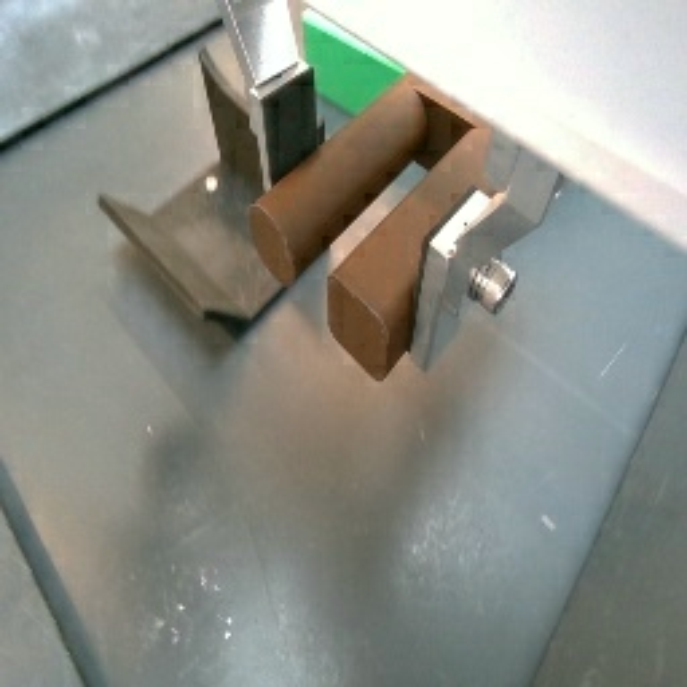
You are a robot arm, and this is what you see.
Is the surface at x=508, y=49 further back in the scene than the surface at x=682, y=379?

No

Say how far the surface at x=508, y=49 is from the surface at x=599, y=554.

7.5 in

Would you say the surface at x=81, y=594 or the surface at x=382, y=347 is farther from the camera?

The surface at x=81, y=594

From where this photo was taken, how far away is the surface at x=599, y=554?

7.5 in

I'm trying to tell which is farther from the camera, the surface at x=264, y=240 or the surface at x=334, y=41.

The surface at x=334, y=41

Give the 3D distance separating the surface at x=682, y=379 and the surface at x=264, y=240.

9.2 in

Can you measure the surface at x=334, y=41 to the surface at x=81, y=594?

13.8 in

